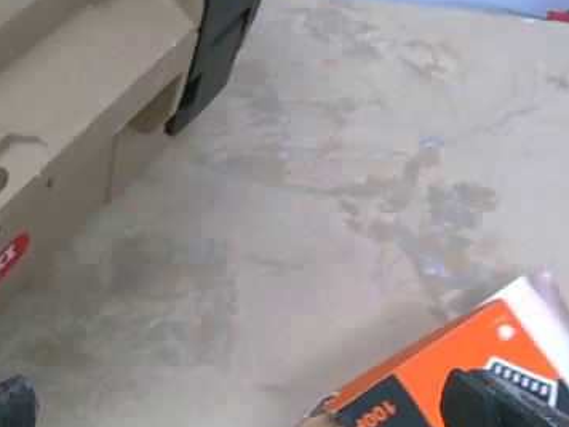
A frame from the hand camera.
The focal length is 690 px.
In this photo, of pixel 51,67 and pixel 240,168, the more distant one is pixel 240,168.
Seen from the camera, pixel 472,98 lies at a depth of 22in.
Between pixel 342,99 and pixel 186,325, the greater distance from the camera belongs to pixel 342,99.
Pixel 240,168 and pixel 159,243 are 3in apart.
